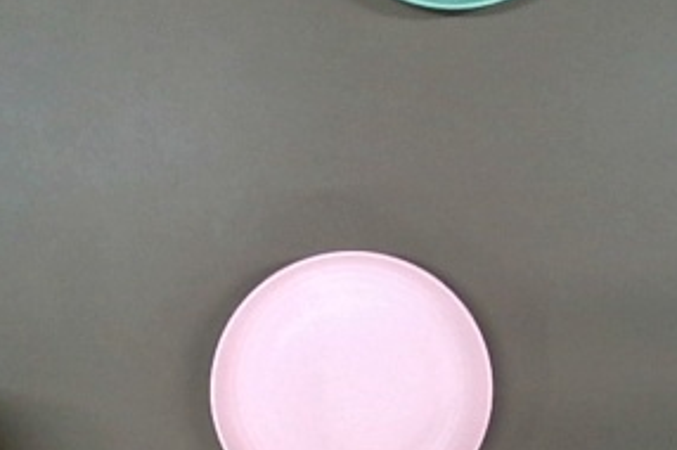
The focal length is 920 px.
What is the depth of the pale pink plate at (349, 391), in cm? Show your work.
Real size ~ 20.0 cm
Edge pixels: (209, 389), (493, 389)
Size in pixels = 493 - 209 = 284 px
Depth = focal length * real size / size in pixels = 920 * 20.0 / 284 = 64.8 cm
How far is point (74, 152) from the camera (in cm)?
64.3
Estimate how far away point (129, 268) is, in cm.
65.6
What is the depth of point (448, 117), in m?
0.644
